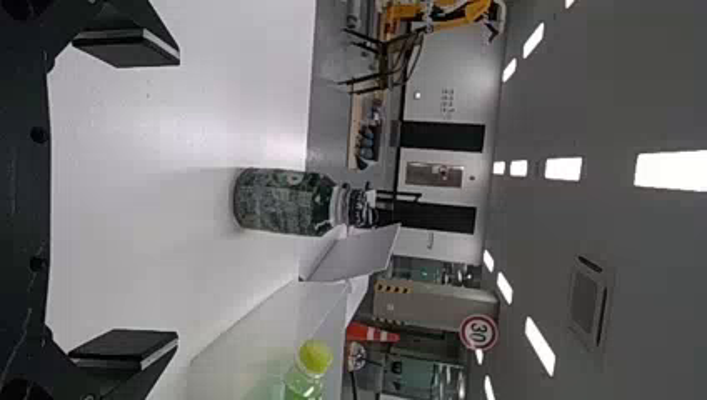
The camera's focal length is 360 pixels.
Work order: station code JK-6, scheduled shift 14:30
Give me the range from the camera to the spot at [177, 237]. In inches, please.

11.5

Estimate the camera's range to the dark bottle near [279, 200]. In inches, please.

13.8

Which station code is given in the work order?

The station code is JK-6.

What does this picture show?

A sideways view from a gripper shows a dark bottle on a white surface, with a yellow-green-capped bottle nearby and a large indoor room behind.

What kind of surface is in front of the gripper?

It is a smooth white surface, like a tabletop.

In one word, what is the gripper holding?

Nothing

